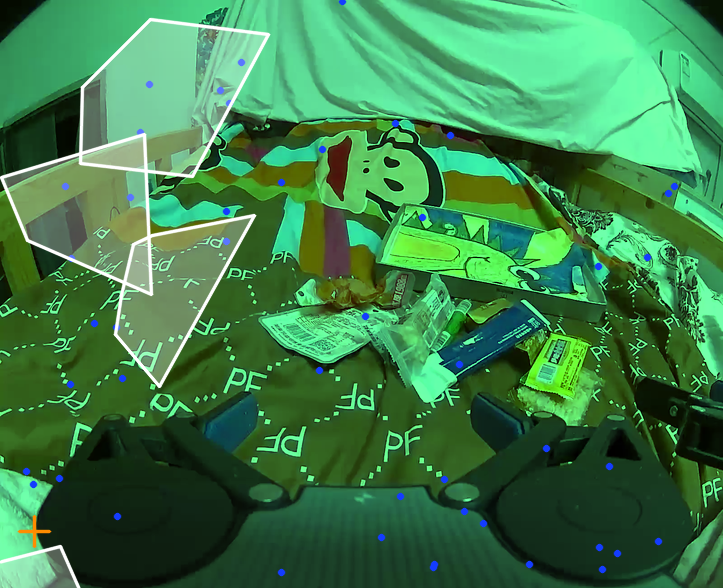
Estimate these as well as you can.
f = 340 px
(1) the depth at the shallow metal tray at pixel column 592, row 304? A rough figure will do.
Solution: 16 inches.
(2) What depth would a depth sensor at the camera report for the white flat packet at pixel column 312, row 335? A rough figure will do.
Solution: 13 inches.
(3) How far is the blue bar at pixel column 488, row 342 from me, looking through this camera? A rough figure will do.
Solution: 13 inches.
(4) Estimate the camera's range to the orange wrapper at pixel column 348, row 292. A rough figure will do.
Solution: 15 inches.
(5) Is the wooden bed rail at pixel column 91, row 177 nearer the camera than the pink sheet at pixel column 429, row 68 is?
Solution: Yes.
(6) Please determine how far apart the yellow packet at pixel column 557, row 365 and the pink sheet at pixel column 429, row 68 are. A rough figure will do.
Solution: 34 inches.
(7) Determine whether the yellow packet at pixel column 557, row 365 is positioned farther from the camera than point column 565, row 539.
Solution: Yes.
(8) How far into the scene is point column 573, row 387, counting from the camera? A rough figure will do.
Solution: 11 inches.
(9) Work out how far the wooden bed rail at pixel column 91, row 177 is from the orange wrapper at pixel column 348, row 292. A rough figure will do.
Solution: 18 inches.
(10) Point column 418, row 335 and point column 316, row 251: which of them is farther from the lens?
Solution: Point column 316, row 251.
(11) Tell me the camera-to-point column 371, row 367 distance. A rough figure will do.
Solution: 12 inches.
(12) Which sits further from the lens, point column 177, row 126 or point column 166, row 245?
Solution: Point column 177, row 126.
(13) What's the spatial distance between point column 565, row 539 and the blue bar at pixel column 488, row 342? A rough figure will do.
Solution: 12 inches.
